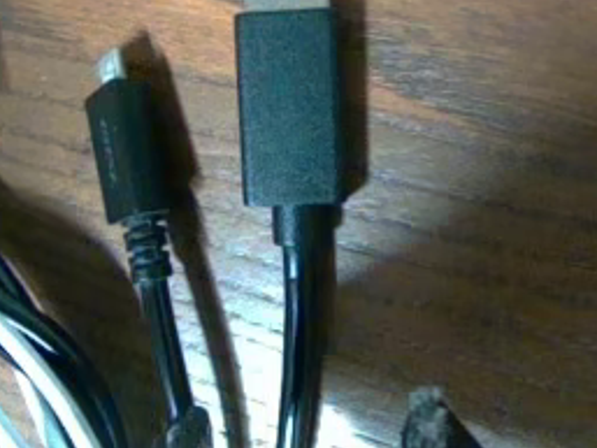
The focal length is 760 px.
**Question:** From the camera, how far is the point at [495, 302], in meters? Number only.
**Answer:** 0.105

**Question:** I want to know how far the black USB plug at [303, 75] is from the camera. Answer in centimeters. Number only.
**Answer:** 10.5

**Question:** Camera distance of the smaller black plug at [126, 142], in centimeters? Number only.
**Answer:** 11.5

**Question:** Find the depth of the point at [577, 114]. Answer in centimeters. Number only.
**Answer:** 9.9

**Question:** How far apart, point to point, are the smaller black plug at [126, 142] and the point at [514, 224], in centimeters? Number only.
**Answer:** 5.8

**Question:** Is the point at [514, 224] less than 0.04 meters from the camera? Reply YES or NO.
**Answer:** NO

